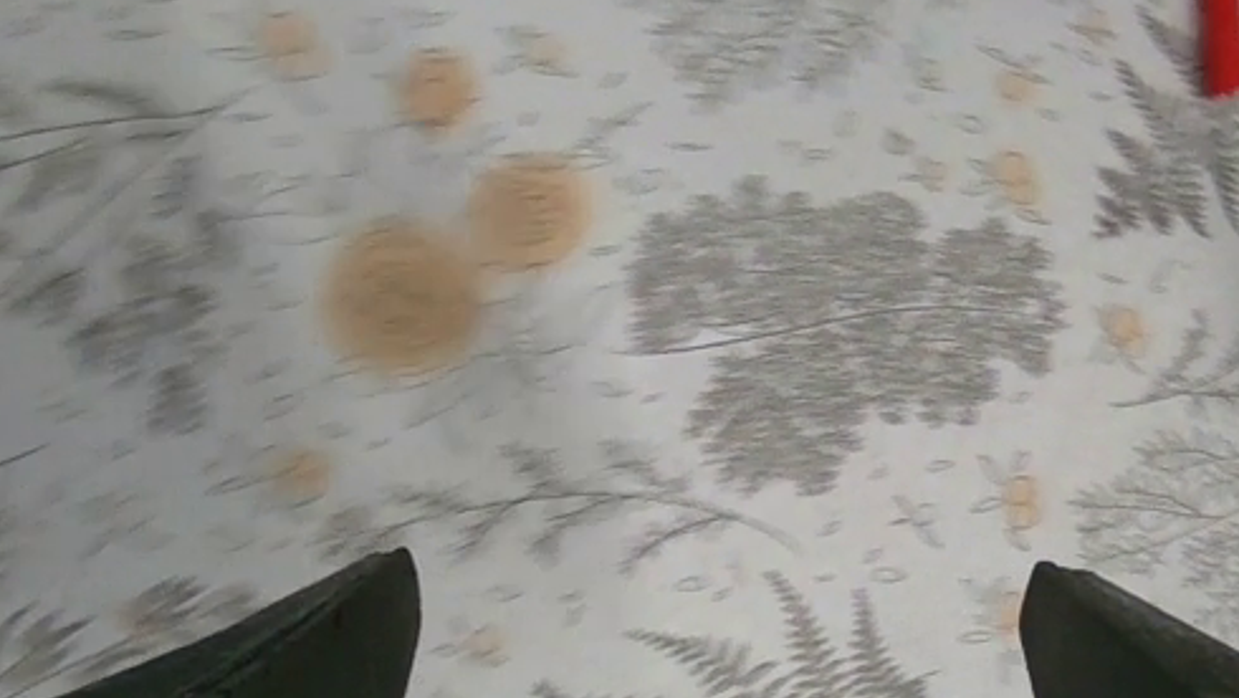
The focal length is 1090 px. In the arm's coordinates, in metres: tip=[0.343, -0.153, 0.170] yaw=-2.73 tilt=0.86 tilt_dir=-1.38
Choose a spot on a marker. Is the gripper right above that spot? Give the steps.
Marker: at (1222, 21)
Spot straight below the gripper: (584, 501)
Offset right in the image ≈ 0.191 m
Offset up in the image ≈ 0.145 m
Image right, in the arm's axes = (cos(yaw), sin(yaw)) = (cos(-2.73), sin(-2.73)) = (-0.916, -0.400)
Image up, in the arm's axes = (-sin(yaw), cos(yaw)) = (0.400, -0.916)
Move = offset right · image right + offset up · image up = 0.191 · (-0.916, -0.400) + 0.145 · (0.400, -0.916) = (-0.117, -0.209) m
Goal = tip + move = (0.343, -0.153) + (-0.117, -0.209) = (0.226, -0.362) m
Length of the move = √((-0.117)² + (-0.209)²) = 0.240 m
Lined up (within 0.02 m)? 0.240 ≥ 0.02, so no
